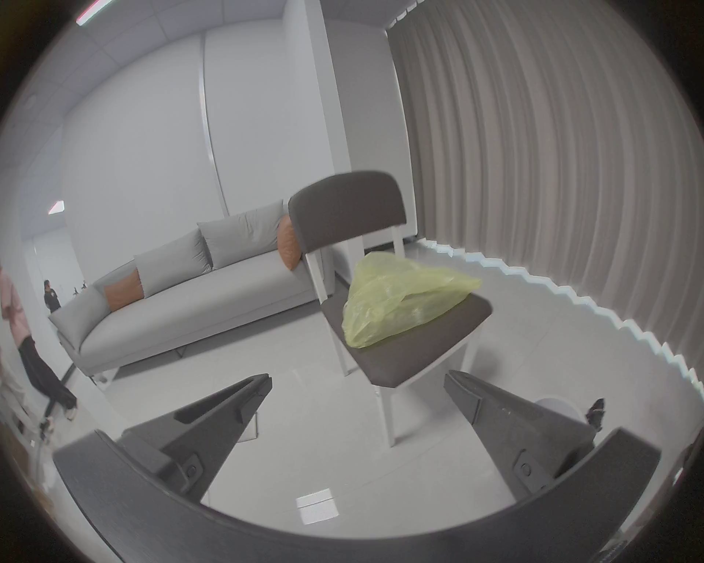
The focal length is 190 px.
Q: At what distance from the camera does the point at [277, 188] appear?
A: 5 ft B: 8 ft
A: A: 5 ft
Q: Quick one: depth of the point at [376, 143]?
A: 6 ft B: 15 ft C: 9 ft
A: A: 6 ft
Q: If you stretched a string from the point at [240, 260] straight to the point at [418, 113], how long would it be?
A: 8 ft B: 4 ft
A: A: 8 ft
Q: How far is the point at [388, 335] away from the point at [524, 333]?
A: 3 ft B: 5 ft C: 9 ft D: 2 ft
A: A: 3 ft
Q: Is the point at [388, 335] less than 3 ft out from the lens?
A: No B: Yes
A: B: Yes
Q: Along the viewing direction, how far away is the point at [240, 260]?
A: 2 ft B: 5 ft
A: B: 5 ft
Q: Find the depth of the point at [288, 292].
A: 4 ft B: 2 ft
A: A: 4 ft
